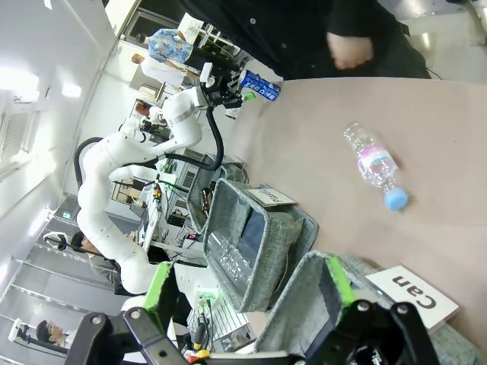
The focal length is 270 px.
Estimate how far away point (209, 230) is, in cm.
73.6
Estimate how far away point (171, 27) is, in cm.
531.6
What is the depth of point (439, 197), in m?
0.299
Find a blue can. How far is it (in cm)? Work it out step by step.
Pixel: (269, 90)
Endpoints: (239, 76), (278, 94)
Span in pixels = √((278 − 239)² + (94 − 76)²) = 43 px
Real span ≈ 13.1 cm
Depth = focal length × real span ÷ span in pixels = 270 × 13.1 ÷ 43 = 82.3 cm
